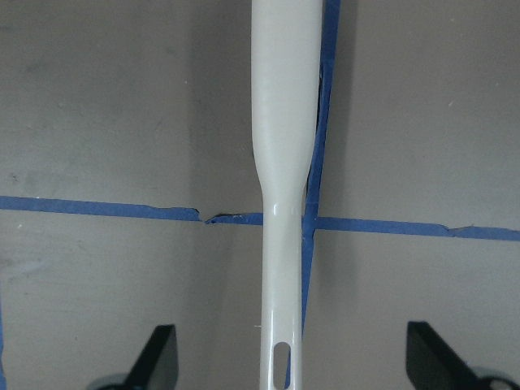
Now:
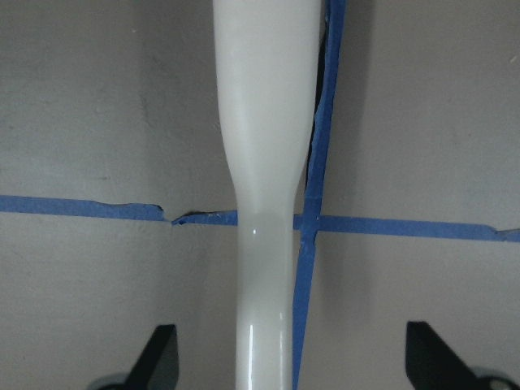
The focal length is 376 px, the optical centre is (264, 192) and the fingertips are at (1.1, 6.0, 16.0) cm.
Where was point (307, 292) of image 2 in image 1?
[307, 279]
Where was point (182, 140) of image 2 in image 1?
[216, 160]
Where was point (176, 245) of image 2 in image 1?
[207, 240]
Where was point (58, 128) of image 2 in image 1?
[124, 151]
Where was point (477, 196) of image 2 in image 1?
[432, 202]
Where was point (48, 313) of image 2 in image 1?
[101, 297]
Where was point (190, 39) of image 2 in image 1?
[226, 87]
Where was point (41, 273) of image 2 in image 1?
[100, 263]
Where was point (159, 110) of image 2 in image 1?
[201, 138]
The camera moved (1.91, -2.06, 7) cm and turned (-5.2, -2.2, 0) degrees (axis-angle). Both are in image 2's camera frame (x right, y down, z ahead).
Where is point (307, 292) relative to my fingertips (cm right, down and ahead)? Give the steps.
Same point in image 1: (307, 279)
Lens distortion: small
With the camera's turn undone = (307, 279) rotated by (5.2, 2.2, 0) degrees = (321, 244)
Shift in y = 244 - 292 = -48 px
Pixels from centre = 244 - 192 = 52 px
Depth = (focal length * move down - pixels from centre * move ahead) / shift = (376 * (-2.06) - 52 * 7) / (-48) = (-774.56 - 364) / (-48) = -1138.56 / (-48) = 23.7 cm
Right of the camera = (x - centre x) * depth / focal length = (307 - 264) * 23.7 / 376 = 2.7 cm
Down from the camera = (y - centre y) * depth / focal length = (292 - 192) * 23.7 / 376 = 6.3 cm
From the fingertips = (right, down, depth) - fingertips = (2.7, 6.3, 23.7) - (1.1, 6.0, 16.0) = (1.6, 0.3, 7.7) cm
Between the fingers? no
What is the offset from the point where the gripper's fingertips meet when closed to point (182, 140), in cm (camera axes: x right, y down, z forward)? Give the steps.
Same point in image 1: (216, 160)
Lens distortion: small
With the camera's turn undone = (216, 160) rotated by (5.2, 2.2, 0) degrees = (230, 125)
Shift in x = 230 - 182 = 48 px
Pixels from centre = 230 - 264 = -34 px
Depth = (focal length * move right - pixels from centre * move ahead) / shift = (376 * 1.91 - (-34) * 7) / 48 = (718.16 - (-238)) / 48 = 956.16 / 48 = 19.9 cm
Right of the camera = (x - centre x) * depth / focal length = (182 - 264) * 19.9 / 376 = -4.3 cm
Down from the camera = (y - centre y) * depth / focal length = (140 - 192) * 19.9 / 376 = -2.8 cm
From the fingertips = (right, down, depth) - fingertips = (-4.3, -2.8, 19.9) - (1.1, 6.0, 16.0) = (-5.4, -8.8, 3.9) cm
Between the fingers? no
